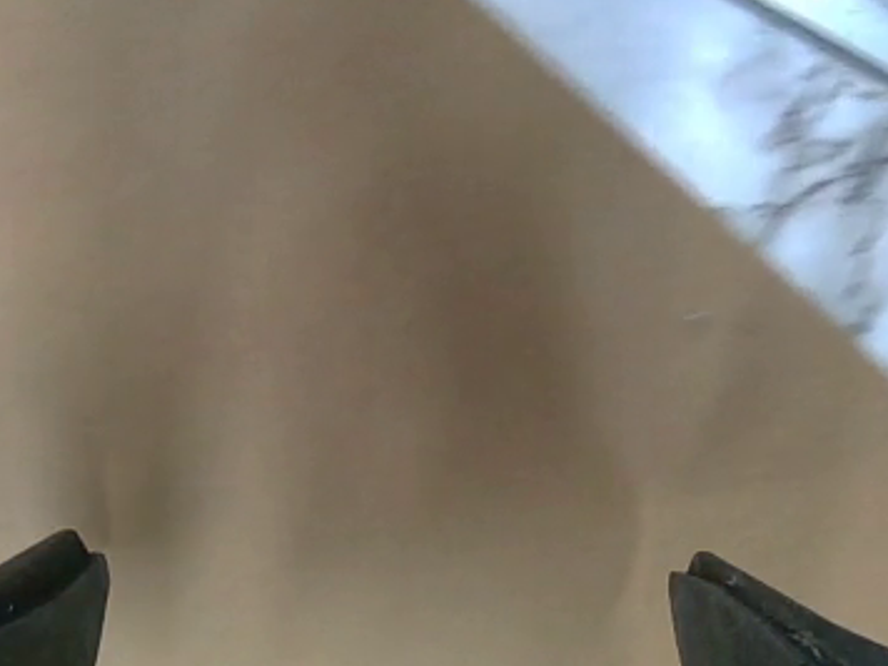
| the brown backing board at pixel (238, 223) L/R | Left |
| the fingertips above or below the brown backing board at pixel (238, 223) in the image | Below |
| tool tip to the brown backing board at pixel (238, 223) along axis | 42 millimetres |
